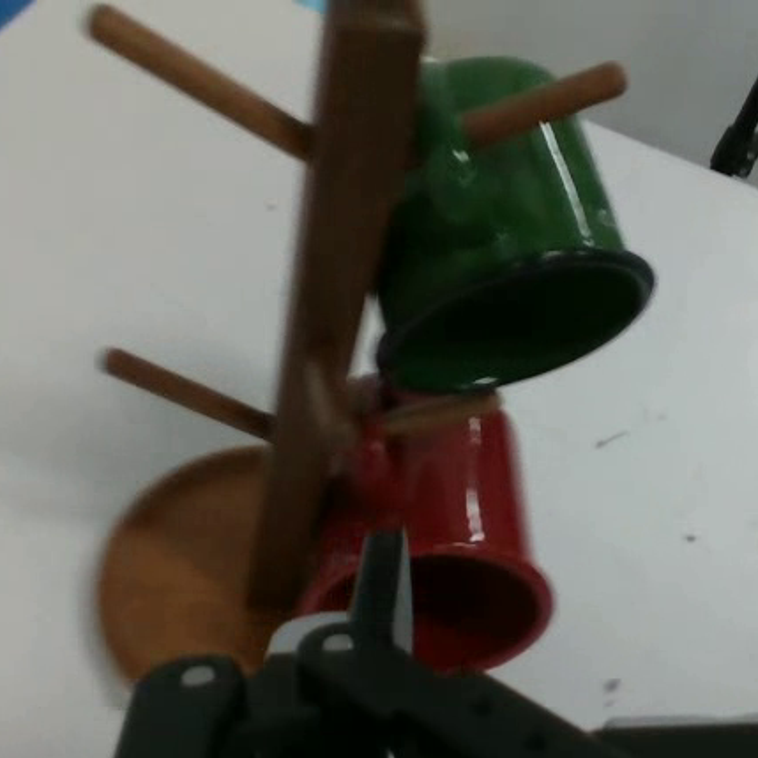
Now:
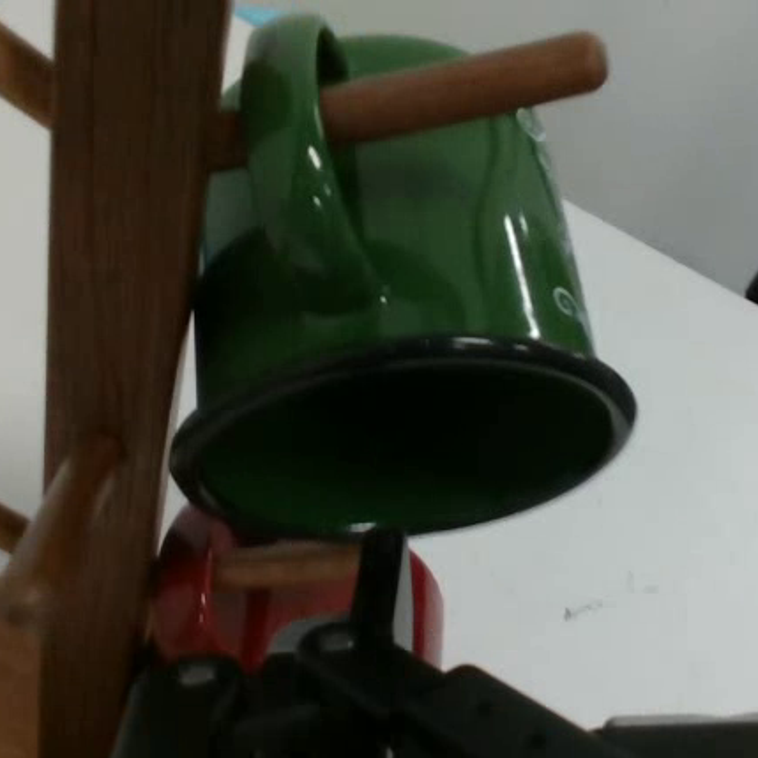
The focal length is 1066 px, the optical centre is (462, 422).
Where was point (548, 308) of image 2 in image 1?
[596, 224]
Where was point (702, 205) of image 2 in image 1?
[662, 78]
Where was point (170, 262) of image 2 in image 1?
[376, 231]
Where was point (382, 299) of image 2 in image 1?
[499, 235]
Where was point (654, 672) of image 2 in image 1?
[675, 480]
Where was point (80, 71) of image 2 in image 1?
[334, 132]
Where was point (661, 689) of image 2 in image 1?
[682, 492]
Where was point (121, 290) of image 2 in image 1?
[345, 252]
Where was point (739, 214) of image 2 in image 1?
[697, 82]
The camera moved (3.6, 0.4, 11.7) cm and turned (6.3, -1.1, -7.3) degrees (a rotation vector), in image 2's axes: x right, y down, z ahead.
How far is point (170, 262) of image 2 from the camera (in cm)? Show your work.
Match in image 1: (376, 231)
Lens distortion: small
Without the rotation = (376, 231) rotated by (-6.3, 1.1, 7.3) degrees = (415, 342)
Shift in x = 415 - 170 = 245 px
Pixels from centre = 415 - 462 = -47 px
Depth = (focal length * move right - pixels from centre * move ahead) / shift = (1066 * 3.6 - (-47) * 11.7) / 245 = (3837.6 - (-549.9)) / 245 = 4387.5 / 245 = 17.9 cm
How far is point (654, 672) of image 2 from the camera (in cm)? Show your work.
Match in image 1: (675, 480)
Lens distortion: small
Without the rotation = (675, 480) rotated by (-6.3, 1.1, 7.3) degrees = (683, 627)
Shift in y = 627 - 672 = -45 px
Pixels from centre = 627 - 422 = 205 px
Depth = (focal length * move down - pixels from centre * move ahead) / shift = (1066 * 0.4 - 205 * 11.7) / (-45) = (426.4 - 2398.5) / (-45) = -1972.1 / (-45) = 43.8 cm
